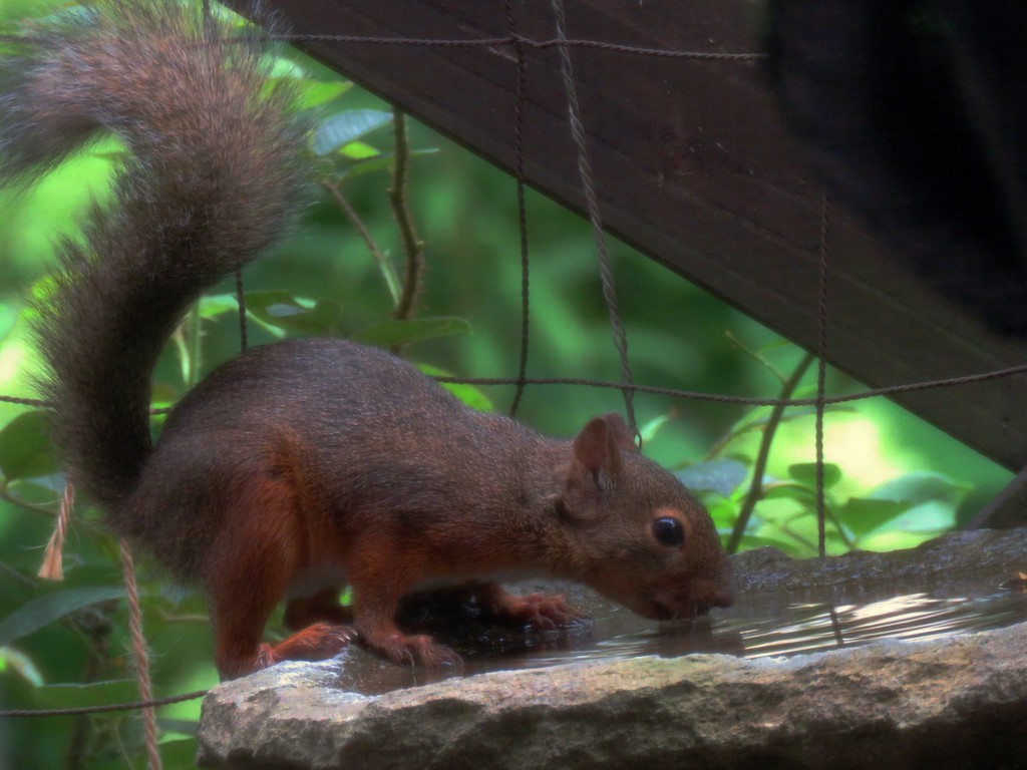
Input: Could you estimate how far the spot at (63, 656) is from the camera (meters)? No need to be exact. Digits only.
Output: 0.92
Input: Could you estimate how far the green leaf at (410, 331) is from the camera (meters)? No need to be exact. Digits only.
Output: 0.78
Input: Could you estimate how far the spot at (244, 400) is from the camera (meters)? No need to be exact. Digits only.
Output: 0.66
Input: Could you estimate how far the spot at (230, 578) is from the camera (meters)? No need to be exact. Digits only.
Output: 0.63
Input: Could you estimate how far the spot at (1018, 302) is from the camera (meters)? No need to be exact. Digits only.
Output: 0.71
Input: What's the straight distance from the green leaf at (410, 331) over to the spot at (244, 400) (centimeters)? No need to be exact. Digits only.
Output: 14
